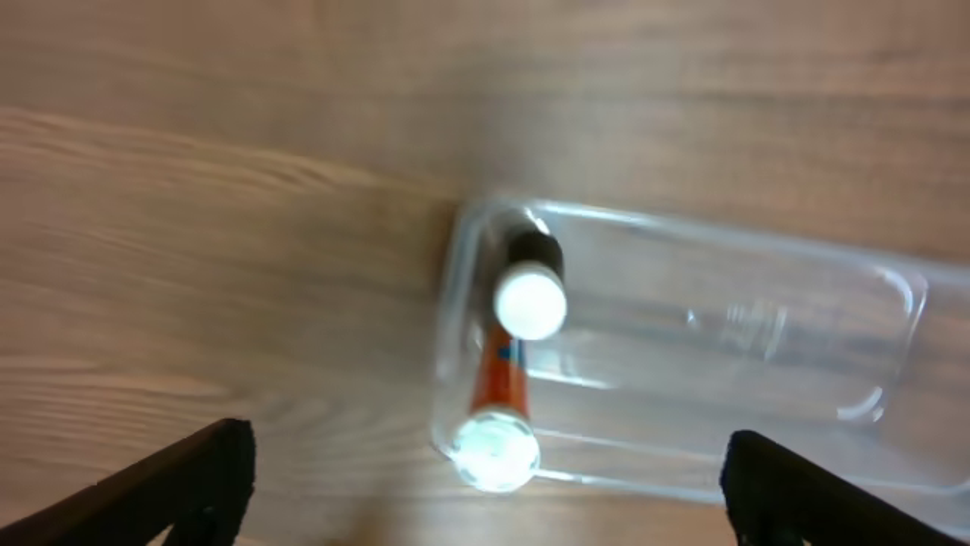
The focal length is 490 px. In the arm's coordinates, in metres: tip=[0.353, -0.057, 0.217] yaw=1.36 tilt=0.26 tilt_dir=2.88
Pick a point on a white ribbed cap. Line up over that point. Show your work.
White ribbed cap: pixel (531, 294)
Going straight down, the gripper lands at: (480, 257)
Error right in the image ≈ 0.021 m
Error up in the image ≈ 0.004 m
Image right, in the arm's axes = (cos(yaw), sin(yaw)) = (cos(1.36), sin(1.36)) = (0.209, 0.978)
Image up, in the arm's axes = (-sin(yaw), cos(yaw)) = (-0.978, 0.209)
Move = error right × image right + error up × image up = 0.021 × (0.209, 0.978) + 0.004 × (-0.978, 0.209) = (0.000, 0.021) m
New position = tip + move = (0.353, -0.057) + (0.000, 0.021) = (0.353, -0.036) m
Distance to move = √(0.000² + 0.021²) = 0.021 m
Lined up already (within 0.02 m)? 0.021 ≥ 0.02, so no
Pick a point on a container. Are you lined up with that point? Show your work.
Container: pixel (790, 338)
Going straight down, the gripper lands at: (480, 257)
Error right in the image ≈ 0.209 m
Error up in the image ≈ -0.053 m
Image right, in the arm's axes = (cos(yaw), sin(yaw)) = (cos(1.36), sin(1.36)) = (0.209, 0.978)
Image up, in the arm's axes = (-sin(yaw), cos(yaw)) = (-0.978, 0.209)
Move = error right × image right + error up × image up = 0.209 × (0.209, 0.978) + (-0.053) × (-0.978, 0.209) = (0.096, 0.193) m
New position = tip + move = (0.353, -0.057) + (0.096, 0.193) = (0.449, 0.136) m
Distance to move = √(0.096² + 0.193²) = 0.216 m
Lined up (within 0.02 m)? 0.216 ≥ 0.02, so no
